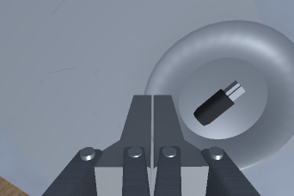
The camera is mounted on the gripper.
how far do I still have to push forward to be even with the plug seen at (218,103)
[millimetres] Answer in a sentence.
The plug seen at (218,103) lies ahead of the gripper tips, along the gripper axis, by 74 millimeters.
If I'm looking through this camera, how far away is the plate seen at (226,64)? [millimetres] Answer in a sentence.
From the viewpoint of this photo, the plate seen at (226,64) is 207 millimeters away.
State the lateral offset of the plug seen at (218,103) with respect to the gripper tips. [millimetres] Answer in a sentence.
Relative to the jaws, the side-to-side position of the plug seen at (218,103) is 60 millimeters right.
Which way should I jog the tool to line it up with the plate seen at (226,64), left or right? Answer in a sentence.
Relative to my fingers, the plate seen at (226,64) is on my right.
